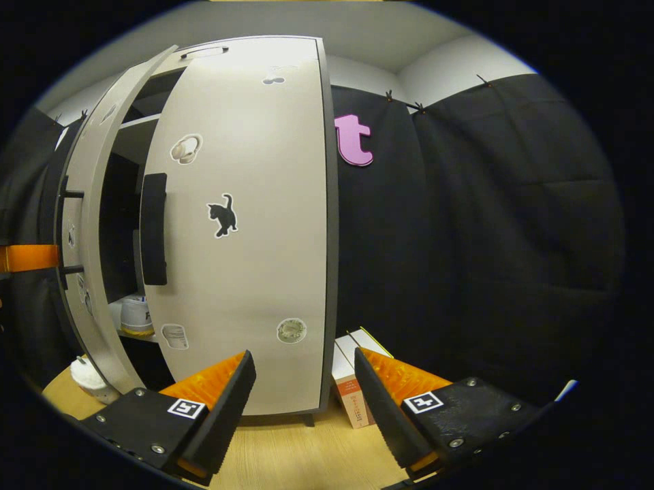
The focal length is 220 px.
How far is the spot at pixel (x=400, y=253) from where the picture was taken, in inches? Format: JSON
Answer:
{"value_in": 37.0}
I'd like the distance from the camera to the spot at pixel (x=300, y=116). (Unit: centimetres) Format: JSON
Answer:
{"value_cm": 27.3}
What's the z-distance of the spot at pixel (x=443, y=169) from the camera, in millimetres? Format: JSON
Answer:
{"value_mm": 921}
